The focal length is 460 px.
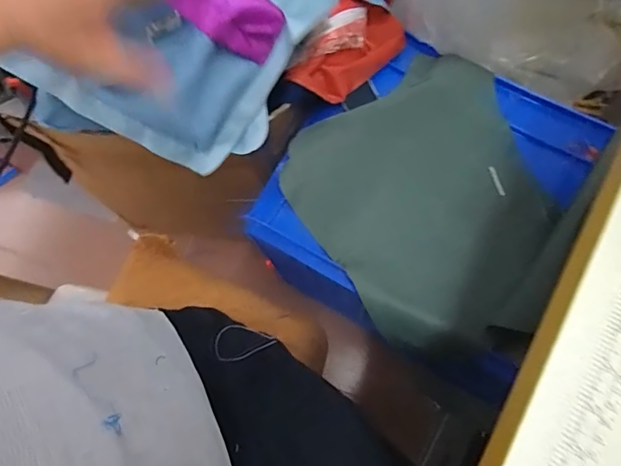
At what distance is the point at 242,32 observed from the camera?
43.8 centimetres

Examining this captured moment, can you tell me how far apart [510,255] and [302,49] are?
1.192ft

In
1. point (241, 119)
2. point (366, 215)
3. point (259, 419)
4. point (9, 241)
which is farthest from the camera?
point (9, 241)

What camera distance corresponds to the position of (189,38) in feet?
1.45

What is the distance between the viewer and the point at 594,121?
0.61 metres

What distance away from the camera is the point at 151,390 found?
1.076 feet

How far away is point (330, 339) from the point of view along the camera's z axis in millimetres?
1035

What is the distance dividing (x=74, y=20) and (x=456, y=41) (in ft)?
1.72

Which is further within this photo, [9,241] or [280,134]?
[9,241]

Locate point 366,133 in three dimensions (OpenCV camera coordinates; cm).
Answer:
(7.7, -13.6, 62.9)

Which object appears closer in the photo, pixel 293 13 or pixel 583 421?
pixel 583 421

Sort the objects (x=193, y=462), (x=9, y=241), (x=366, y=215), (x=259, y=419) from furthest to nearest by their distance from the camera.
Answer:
(x=9, y=241)
(x=366, y=215)
(x=259, y=419)
(x=193, y=462)

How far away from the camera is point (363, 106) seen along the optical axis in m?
0.63

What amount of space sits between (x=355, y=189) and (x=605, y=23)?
0.53m

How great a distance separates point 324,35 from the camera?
56.1 centimetres

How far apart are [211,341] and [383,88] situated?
0.40 metres

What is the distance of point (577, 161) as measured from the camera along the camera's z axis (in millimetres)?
601

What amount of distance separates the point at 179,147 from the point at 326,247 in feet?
0.70

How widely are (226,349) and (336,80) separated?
35.6 centimetres

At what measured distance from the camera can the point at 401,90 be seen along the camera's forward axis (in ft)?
2.07

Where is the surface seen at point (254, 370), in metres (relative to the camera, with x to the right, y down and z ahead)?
(-0.055, 0.135, 0.452)

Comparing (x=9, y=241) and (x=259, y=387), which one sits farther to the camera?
(x=9, y=241)

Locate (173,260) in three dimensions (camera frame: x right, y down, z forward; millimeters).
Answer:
(-186, 38, 628)
